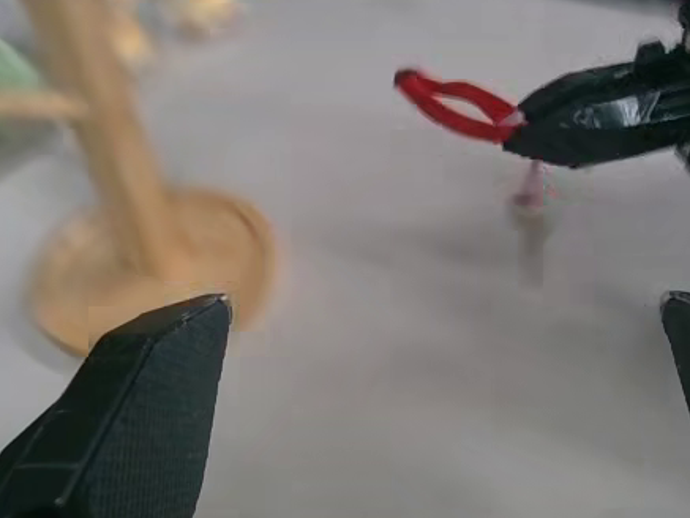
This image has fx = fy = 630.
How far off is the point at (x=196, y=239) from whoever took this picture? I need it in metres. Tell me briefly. The point at (x=196, y=239) sits about 0.363 m away.
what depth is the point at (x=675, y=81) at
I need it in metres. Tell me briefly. It's about 0.217 m away.
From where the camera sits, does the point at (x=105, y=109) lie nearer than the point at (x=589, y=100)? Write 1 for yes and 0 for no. 0
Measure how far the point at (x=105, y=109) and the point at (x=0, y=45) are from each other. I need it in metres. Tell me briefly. roughly 0.239 m
